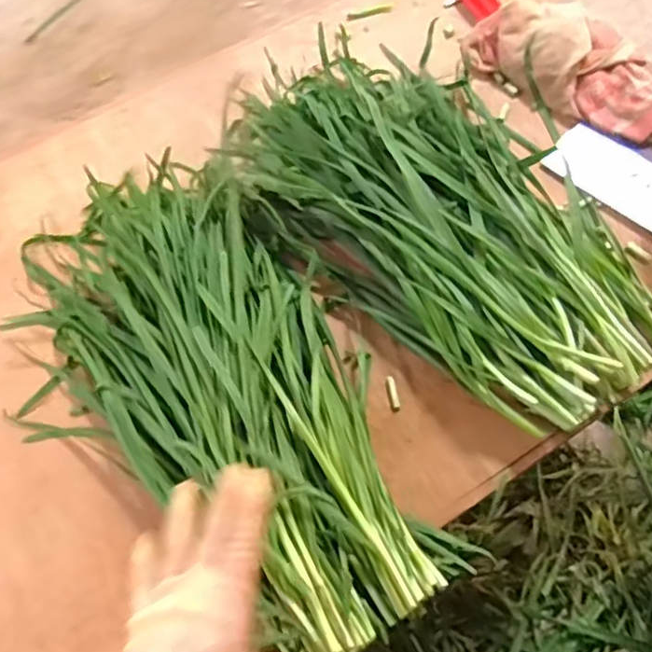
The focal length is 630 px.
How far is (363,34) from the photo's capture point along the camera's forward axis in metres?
0.76

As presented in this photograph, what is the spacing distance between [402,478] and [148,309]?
286 mm

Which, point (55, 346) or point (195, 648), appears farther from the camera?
point (55, 346)

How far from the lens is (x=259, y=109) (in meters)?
0.70

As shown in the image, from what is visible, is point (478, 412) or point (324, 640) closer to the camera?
point (324, 640)

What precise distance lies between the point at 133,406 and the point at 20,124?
991mm

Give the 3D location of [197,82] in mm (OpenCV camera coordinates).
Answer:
(-149, -288, 755)

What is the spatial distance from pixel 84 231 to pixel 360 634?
0.48 meters

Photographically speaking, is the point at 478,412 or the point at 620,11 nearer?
the point at 478,412

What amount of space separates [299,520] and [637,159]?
1.673 ft

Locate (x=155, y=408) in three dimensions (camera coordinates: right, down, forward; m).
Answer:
(-0.142, 0.069, 0.551)

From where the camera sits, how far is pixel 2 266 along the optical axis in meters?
0.69

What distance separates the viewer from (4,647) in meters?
0.52

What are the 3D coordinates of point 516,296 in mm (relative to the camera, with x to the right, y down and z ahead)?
(163, -25, 519)

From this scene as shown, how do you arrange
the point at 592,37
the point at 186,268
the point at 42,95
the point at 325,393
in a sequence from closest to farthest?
the point at 325,393 < the point at 186,268 < the point at 592,37 < the point at 42,95

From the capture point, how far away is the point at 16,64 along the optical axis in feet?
4.55

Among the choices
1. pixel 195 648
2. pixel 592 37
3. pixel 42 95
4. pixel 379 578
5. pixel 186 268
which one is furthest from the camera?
pixel 42 95

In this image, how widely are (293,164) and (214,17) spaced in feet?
3.07

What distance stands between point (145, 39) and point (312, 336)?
1.15 meters

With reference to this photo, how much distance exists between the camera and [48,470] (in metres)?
0.58

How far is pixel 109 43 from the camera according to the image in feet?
4.63

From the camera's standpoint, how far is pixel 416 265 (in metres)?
0.54

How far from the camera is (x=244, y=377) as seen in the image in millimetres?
505
